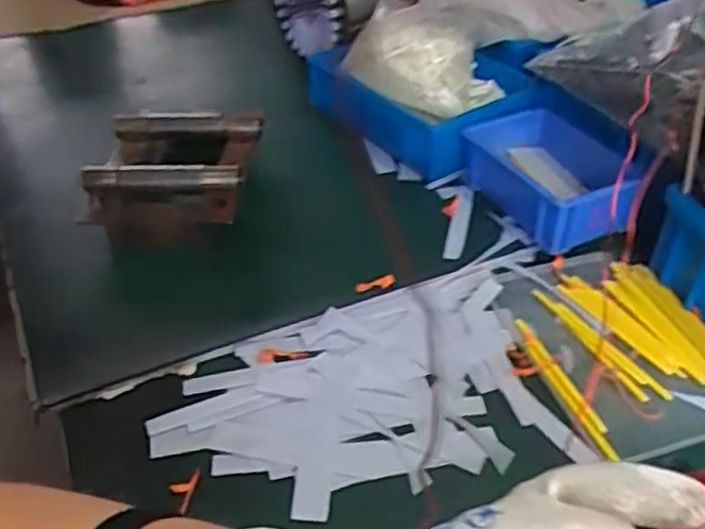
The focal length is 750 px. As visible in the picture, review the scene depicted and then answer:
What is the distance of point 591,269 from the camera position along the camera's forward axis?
2.024 feet

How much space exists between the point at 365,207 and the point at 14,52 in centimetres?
61.3

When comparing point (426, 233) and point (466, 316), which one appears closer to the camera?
point (466, 316)

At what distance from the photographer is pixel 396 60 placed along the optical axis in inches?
28.33

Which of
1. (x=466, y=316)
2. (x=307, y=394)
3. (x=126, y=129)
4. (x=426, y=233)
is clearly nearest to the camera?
(x=307, y=394)

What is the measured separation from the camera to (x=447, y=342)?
1.801 ft

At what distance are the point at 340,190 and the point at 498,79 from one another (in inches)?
8.95

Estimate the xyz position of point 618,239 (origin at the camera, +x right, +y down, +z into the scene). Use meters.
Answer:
(0.223, -0.021, 0.628)

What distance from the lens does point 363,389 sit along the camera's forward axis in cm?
51.7

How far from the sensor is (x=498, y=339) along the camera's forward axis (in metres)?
0.555

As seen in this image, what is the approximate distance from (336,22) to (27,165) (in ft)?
1.182

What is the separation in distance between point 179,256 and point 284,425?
8.14 inches

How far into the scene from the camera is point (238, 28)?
0.993 metres

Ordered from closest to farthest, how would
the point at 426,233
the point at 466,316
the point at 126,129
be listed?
the point at 466,316 < the point at 426,233 < the point at 126,129

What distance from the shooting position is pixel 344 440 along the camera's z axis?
1.595 ft

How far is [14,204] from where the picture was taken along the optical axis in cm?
70.4

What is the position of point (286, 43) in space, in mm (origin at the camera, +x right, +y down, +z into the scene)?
(-82, -272, 920)

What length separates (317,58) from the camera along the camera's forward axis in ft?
2.591

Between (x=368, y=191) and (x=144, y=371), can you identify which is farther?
(x=368, y=191)

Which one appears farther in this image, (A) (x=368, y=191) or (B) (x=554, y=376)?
(A) (x=368, y=191)

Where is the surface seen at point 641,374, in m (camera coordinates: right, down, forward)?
(0.203, 0.077, 0.523)

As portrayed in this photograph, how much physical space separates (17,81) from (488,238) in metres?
0.645

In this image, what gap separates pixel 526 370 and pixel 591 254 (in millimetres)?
151
